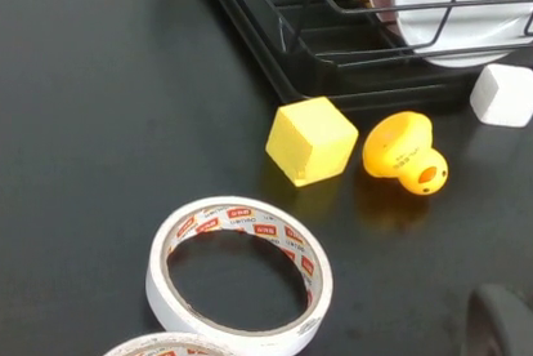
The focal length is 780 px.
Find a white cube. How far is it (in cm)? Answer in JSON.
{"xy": [506, 96], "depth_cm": 53.9}
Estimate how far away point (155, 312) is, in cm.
37.8
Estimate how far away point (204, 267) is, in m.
0.406
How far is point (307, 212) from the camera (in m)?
0.452
